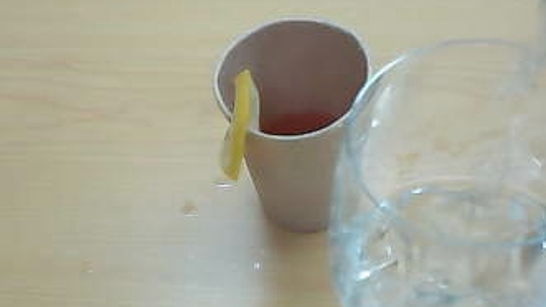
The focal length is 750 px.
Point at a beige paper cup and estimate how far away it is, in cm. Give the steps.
Position in the image: (309, 66)
Edge pixels: (259, 195), (306, 20)
Size in the image = √((306 − 259)² + (195 − 20)²) = 181 px
True size ≈ 9.0 cm
Distance = focal length × true size ÷ size in the image = 750 × 9.0 ÷ 181 = 37.3 cm
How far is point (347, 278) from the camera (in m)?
0.212
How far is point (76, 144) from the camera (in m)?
0.460
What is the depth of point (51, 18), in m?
0.527
